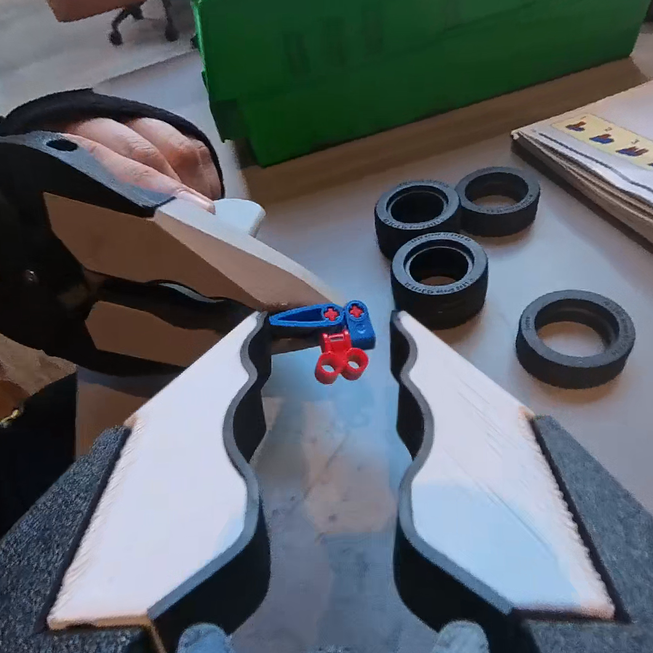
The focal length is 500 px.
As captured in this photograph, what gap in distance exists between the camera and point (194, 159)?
0.222 meters

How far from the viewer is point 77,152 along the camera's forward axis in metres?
0.161

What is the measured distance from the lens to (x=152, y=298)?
18.5 cm

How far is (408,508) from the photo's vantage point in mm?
75

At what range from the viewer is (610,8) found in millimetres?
323

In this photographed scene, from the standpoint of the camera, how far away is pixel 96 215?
16.2 centimetres

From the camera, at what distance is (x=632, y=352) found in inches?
7.82

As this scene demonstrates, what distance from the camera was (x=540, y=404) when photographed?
192 mm

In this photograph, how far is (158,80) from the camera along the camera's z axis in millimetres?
491
